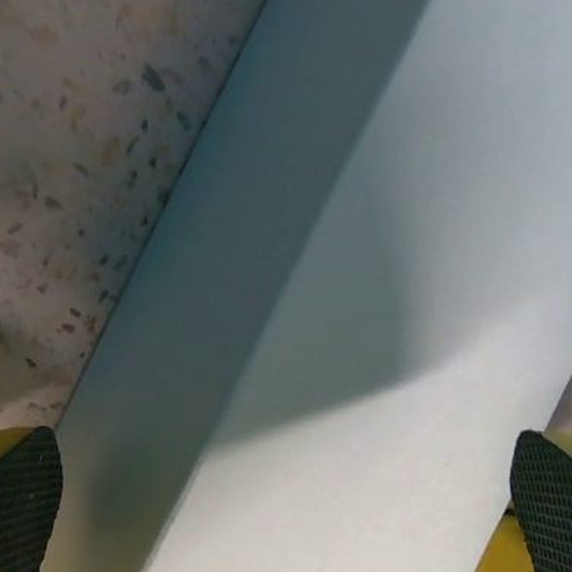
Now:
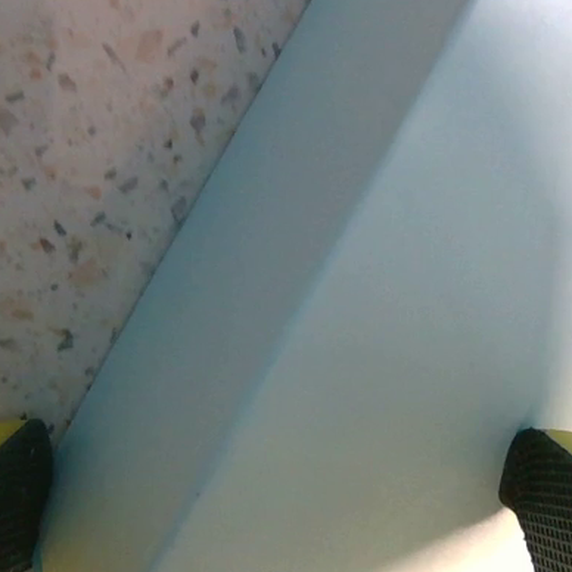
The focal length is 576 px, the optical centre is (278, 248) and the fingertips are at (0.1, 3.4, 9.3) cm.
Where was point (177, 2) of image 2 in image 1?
[125, 108]
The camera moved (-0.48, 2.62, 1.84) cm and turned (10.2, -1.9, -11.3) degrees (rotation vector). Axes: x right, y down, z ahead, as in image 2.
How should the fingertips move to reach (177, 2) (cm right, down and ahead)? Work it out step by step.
Same point in image 1: (125, 108)
Lens distortion: small
With the camera's turn undone = (125, 108) rotated by (-10.2, 1.9, 11.3) degrees = (169, 189)
Parallax in y = 189 - 2 = 187 px
Pixels from centre = 189 - 248 = -59 px
Depth = (focal length * move down - pixels from centre * move ahead) / parallax = (576 * 2.62 - (-59) * 1.84) / 187 = (1509.12 - (-108.56)) / 187 = 1617.68 / 187 = 8.7 cm
Right of the camera = (x - centre x) * depth / focal length = (177 - 278) * 8.7 / 576 = -1.5 cm
Down from the camera = (y - centre y) * depth / focal length = (2 - 248) * 8.7 / 576 = -3.7 cm
Offset = (right, down, depth) - fingertips = (-1.5, -3.7, 8.7) - (0.1, 3.4, 9.3) = (-1.6, -7.1, -0.6) cm
If I closed now, would that point be between the fingertips? no
